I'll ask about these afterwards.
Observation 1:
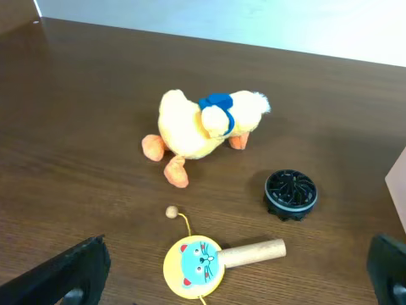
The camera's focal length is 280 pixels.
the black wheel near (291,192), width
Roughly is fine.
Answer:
Around 5 cm across.
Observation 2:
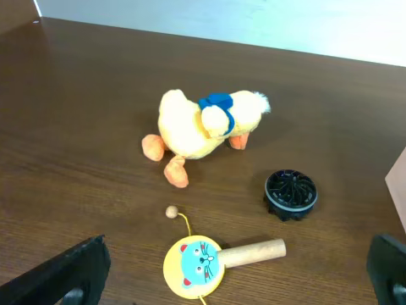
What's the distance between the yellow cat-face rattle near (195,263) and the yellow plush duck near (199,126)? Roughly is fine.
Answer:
Close to 13 cm.
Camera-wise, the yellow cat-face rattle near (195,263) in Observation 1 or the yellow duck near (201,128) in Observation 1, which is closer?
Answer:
the yellow cat-face rattle
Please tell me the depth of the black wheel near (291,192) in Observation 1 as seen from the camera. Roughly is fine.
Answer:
Depth: 27 cm.
